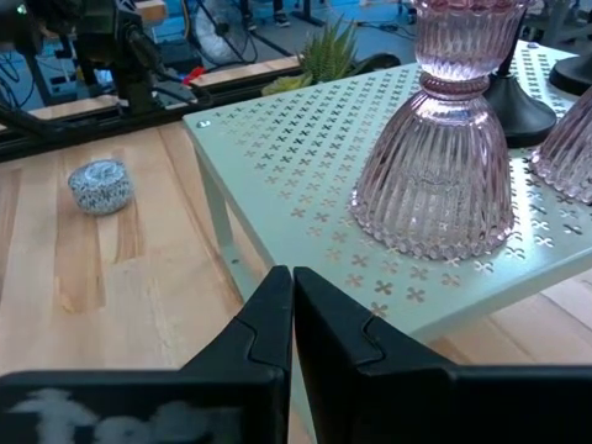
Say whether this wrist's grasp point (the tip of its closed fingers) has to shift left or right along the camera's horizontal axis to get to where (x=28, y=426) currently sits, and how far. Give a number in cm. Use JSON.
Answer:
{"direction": "left", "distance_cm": 2.4}

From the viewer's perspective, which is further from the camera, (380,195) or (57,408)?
(380,195)

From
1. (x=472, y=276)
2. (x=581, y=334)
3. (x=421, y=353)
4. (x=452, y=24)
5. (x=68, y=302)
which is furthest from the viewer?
(x=68, y=302)

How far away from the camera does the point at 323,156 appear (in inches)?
9.16

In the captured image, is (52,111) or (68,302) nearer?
(68,302)

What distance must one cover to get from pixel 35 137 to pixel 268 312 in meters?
0.598

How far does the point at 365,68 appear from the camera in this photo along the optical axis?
1.680 feet

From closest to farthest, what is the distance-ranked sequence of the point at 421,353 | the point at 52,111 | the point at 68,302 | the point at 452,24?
the point at 421,353 < the point at 452,24 < the point at 68,302 < the point at 52,111

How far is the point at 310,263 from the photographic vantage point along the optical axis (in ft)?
0.539

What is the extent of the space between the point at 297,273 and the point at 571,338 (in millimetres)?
278

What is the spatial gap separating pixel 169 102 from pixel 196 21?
2921mm

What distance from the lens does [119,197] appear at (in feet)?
1.352

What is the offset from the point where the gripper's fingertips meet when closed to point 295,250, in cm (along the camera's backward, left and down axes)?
(-6.1, 0.2, -0.6)

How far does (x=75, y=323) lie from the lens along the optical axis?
307 millimetres

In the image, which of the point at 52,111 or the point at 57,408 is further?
the point at 52,111

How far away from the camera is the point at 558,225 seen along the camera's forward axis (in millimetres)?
180

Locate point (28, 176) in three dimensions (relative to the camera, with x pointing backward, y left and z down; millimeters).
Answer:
(-488, 346, -58)

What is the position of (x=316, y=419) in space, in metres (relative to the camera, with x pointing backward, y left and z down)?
(-0.084, -0.004, 0.041)

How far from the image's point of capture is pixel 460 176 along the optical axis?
0.490 feet

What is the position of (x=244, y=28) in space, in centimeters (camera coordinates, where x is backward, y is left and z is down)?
(-342.7, 44.8, -167.1)

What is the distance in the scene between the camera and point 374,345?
0.065 meters

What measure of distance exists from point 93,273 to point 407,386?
0.364 meters

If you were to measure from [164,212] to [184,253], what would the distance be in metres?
0.074

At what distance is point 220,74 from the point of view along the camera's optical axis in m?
0.722

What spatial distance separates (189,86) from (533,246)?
0.584 m

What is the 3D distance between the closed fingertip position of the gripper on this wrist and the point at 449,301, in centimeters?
6.6

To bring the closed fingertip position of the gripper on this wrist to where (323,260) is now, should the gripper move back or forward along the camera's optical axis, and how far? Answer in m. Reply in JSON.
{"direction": "forward", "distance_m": 0.056}
